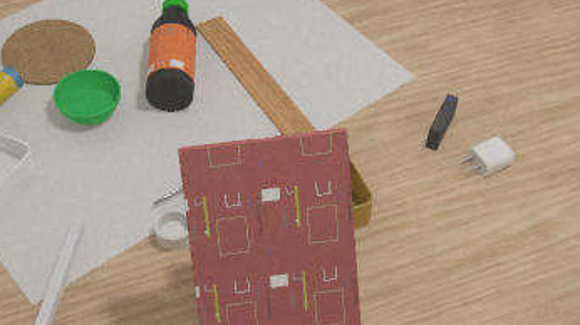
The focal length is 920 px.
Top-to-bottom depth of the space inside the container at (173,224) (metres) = 0.013
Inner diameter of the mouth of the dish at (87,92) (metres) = 0.067
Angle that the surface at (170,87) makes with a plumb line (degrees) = 1
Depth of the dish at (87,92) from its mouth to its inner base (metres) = 0.020
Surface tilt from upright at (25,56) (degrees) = 90
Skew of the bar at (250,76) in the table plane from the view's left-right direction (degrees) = 59
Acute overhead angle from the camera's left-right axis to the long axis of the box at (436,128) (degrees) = 65
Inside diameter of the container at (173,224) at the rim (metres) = 0.029
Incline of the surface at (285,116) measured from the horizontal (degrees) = 0
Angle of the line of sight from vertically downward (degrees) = 41
